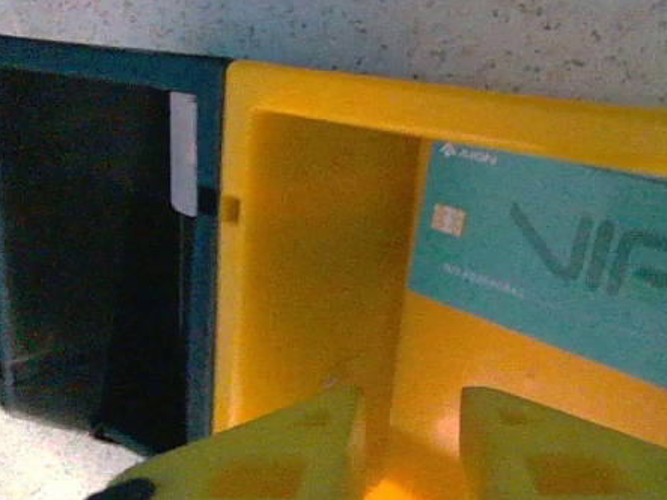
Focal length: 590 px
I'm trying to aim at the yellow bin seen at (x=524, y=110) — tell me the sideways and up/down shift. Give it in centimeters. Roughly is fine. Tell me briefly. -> About 2 cm right and 4 cm up.
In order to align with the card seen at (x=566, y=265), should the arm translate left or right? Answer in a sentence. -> I'd say right.
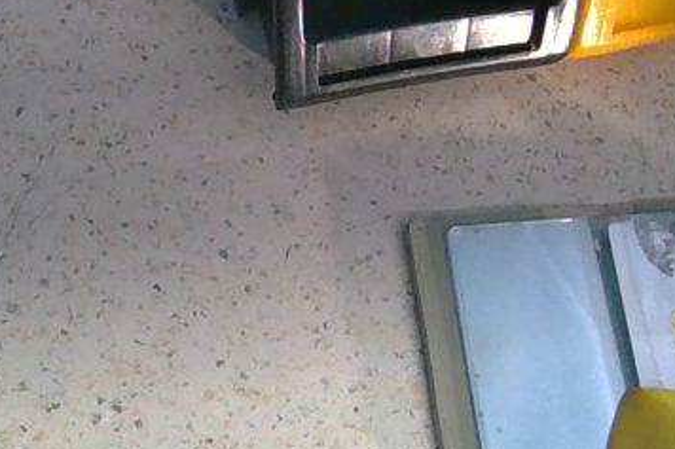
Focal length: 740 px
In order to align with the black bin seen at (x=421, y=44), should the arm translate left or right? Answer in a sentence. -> I'd say right.
